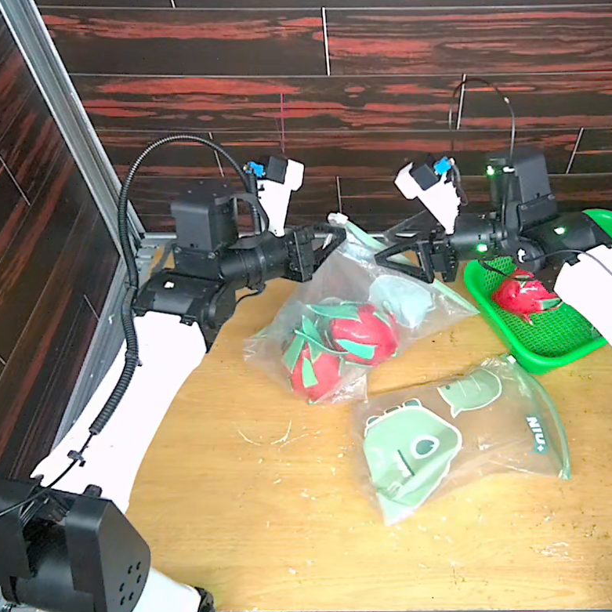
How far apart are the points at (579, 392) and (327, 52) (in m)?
0.717
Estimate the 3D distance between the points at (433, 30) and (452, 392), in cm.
56.5
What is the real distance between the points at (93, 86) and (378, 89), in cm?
48.8
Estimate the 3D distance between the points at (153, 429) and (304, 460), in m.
0.452
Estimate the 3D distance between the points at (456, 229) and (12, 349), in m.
0.700
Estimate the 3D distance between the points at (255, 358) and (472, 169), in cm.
44.3
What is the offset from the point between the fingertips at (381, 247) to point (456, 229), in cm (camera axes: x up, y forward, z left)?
1.5, -6.6, -9.1
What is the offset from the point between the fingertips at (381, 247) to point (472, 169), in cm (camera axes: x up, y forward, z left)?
8.0, -10.7, -10.4
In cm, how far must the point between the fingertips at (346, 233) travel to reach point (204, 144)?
20.4
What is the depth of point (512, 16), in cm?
88.2
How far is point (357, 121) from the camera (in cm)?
102.7
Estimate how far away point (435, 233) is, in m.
0.697
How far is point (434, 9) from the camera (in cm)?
86.8
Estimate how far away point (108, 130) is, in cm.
105.7
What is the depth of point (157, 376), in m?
0.502
